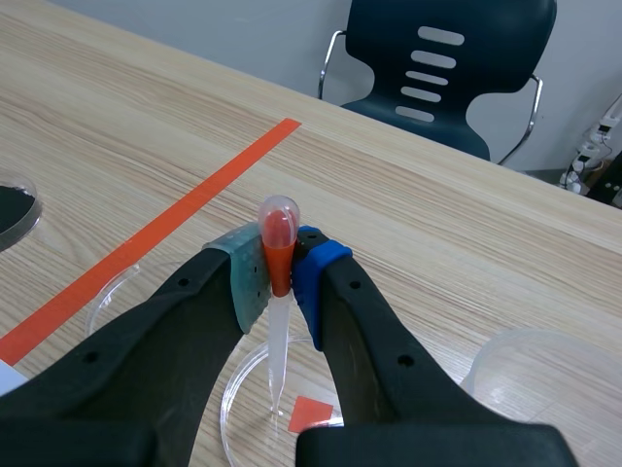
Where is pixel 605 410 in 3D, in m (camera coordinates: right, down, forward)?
(0.174, 0.108, 0.226)

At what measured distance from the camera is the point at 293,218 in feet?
0.33

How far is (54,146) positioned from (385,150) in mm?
315

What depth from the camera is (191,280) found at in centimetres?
8.5

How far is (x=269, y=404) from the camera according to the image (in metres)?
0.21

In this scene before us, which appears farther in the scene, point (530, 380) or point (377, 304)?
point (530, 380)

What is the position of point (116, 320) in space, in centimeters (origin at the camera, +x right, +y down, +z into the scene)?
(-3.8, 1.7, 7.1)

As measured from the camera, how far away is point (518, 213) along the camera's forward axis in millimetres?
356

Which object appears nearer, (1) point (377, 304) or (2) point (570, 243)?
(1) point (377, 304)

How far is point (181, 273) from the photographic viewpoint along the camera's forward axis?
88 mm

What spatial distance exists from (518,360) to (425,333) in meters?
0.06

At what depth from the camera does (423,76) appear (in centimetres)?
96.7

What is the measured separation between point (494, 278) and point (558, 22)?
1.24 meters

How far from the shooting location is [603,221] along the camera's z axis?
0.36m

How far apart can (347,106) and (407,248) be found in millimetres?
806

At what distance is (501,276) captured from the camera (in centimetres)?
29.8

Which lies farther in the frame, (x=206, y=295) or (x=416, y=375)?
(x=206, y=295)
